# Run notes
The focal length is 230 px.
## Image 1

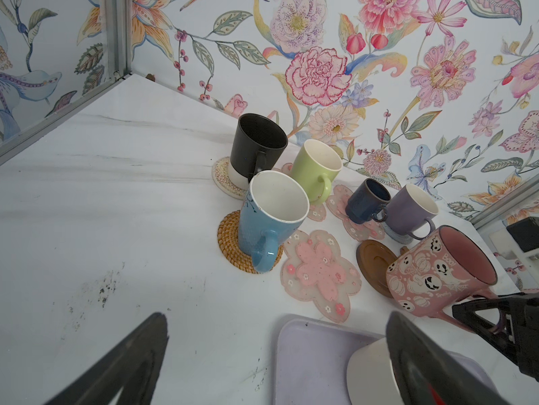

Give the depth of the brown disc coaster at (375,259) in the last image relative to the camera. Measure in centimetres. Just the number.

44.1

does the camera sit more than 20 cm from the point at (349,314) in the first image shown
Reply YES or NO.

YES

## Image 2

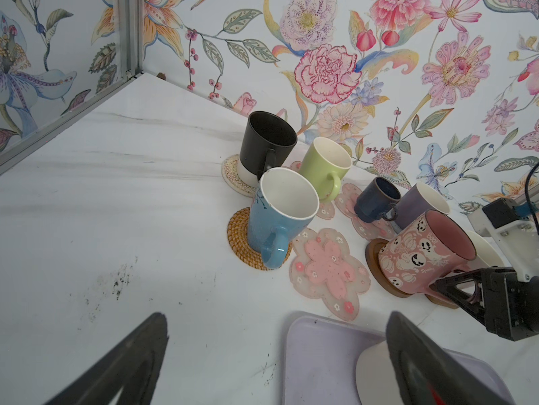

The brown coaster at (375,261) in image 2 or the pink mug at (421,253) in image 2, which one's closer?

pink mug

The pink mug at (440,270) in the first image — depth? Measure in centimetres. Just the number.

30.2

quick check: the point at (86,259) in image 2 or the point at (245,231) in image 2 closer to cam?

point at (86,259) in image 2

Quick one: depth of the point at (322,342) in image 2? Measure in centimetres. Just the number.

29.5

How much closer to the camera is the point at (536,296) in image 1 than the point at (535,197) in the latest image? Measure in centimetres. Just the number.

43.4

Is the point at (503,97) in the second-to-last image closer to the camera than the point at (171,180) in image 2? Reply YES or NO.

NO

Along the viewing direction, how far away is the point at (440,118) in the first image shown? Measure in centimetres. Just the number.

60.3

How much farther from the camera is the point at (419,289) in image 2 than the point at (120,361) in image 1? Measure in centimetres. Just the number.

30.8

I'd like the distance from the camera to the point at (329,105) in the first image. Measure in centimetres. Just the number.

59.7

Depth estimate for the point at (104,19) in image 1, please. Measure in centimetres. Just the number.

47.0

